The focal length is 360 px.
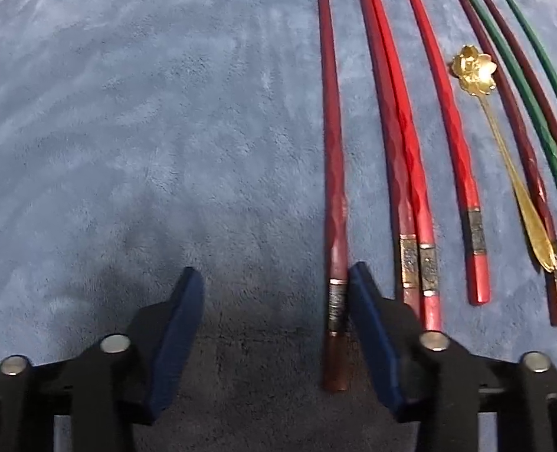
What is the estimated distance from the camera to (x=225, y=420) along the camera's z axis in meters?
0.111

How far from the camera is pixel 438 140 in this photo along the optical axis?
0.484 feet

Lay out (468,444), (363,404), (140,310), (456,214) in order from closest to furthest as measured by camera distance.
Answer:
1. (468,444)
2. (140,310)
3. (363,404)
4. (456,214)

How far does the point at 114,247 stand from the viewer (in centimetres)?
12.4

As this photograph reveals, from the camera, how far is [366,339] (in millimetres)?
97

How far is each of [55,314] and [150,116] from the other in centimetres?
8.8

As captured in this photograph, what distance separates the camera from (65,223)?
124mm

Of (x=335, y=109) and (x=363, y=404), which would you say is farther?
(x=335, y=109)

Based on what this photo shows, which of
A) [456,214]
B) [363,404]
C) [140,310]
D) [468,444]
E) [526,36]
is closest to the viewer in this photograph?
[468,444]

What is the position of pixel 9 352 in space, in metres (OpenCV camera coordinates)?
(-0.104, 0.054, 0.108)

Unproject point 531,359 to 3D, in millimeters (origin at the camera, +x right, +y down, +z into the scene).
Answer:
(60, 34, 67)

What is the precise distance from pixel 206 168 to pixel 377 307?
0.080 m

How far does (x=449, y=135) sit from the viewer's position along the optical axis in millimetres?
147

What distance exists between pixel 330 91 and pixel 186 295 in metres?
0.104

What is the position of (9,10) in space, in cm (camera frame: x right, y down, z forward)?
(-17.4, -13.1, 15.3)

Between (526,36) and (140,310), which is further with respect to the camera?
(526,36)

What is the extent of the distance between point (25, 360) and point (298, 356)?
0.085 metres

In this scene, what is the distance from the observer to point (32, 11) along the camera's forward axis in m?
0.154

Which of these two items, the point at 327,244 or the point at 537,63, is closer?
the point at 327,244

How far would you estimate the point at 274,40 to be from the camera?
155 millimetres

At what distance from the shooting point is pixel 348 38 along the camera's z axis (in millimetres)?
160

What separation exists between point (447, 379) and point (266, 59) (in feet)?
0.473

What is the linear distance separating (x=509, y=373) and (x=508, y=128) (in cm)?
13.5
